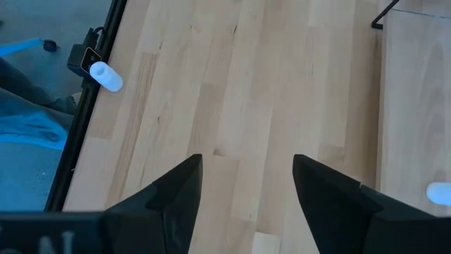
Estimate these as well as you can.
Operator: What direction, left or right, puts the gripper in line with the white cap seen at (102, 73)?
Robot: Left
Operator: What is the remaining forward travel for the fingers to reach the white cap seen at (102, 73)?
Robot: About 11.3 inches
